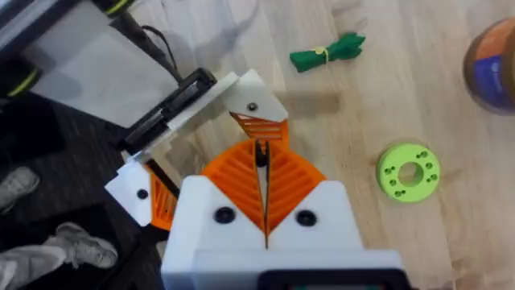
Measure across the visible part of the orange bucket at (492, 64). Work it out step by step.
Physical span ~ 11.9 cm
Edges: (488, 26), (488, 109)
Apparent span = 109 - 26 = 83 px
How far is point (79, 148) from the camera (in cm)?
133.3
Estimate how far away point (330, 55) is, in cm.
40.6
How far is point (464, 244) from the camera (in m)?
0.470
